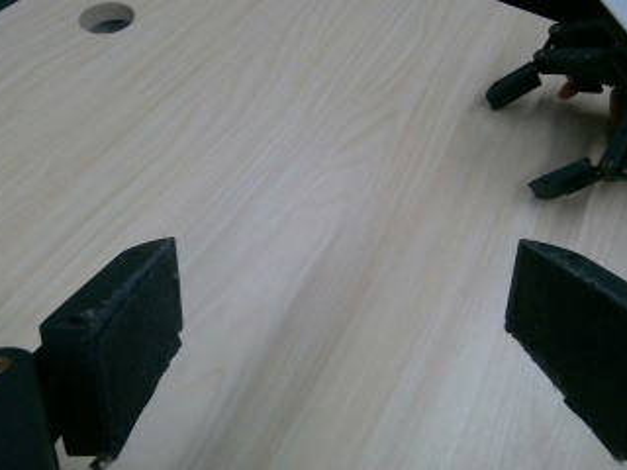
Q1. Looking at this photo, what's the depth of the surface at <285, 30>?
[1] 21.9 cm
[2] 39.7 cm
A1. 2

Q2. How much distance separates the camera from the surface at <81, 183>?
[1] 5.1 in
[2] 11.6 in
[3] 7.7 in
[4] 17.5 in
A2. 2

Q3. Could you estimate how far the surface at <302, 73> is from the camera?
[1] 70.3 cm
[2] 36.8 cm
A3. 2

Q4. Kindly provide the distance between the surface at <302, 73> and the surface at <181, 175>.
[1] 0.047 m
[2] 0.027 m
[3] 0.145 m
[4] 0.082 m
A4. 3

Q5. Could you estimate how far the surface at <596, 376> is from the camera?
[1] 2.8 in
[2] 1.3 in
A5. 1

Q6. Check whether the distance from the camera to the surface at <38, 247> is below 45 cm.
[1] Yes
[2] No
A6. 1

